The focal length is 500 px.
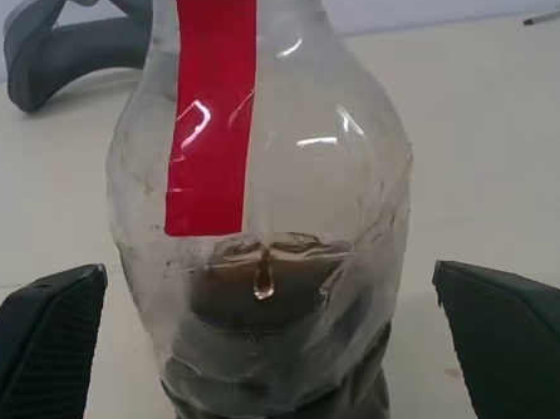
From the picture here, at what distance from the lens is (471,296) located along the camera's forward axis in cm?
9.1

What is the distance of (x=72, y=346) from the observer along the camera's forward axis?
0.077 metres

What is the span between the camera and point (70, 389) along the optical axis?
7.6 centimetres

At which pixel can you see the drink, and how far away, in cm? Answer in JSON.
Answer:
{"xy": [274, 414], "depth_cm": 9.7}

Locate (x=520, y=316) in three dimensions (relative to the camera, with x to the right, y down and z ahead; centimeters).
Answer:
(3.5, 1.6, 7.6)

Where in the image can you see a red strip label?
[210, 106]

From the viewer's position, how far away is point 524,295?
0.252ft

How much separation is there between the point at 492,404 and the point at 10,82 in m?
0.436

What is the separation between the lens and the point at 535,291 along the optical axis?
0.078m

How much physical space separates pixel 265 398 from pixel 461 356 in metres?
0.038

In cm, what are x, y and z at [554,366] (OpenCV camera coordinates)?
(3.7, 2.1, 6.9)

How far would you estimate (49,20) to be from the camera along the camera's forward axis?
0.395 meters

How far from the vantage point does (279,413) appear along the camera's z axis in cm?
9.7

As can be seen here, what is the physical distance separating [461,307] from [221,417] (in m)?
0.051

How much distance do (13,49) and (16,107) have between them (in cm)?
4.7

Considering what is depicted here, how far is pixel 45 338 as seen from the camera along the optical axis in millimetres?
67
